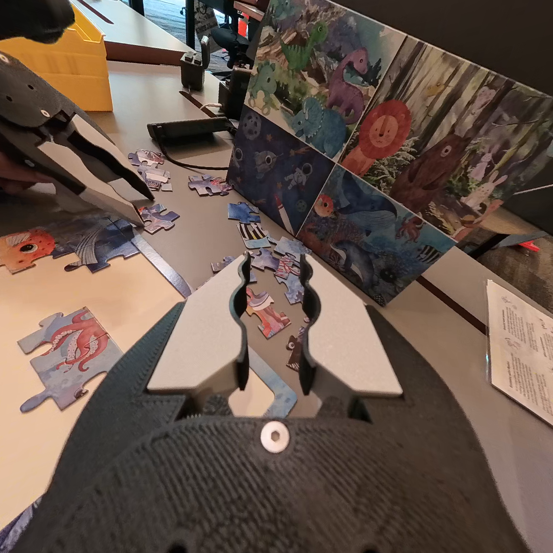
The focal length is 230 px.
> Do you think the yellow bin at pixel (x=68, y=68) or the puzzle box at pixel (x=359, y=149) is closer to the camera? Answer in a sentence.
The puzzle box is closer.
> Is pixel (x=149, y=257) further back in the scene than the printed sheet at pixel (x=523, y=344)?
no
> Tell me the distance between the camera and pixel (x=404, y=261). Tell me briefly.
Around 0.263 m.
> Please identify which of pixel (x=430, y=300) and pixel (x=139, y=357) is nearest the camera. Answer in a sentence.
Pixel (x=139, y=357) is in front.
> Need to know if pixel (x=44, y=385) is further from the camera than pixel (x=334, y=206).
no
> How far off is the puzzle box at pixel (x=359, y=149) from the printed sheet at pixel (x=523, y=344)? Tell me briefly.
~0.357 m
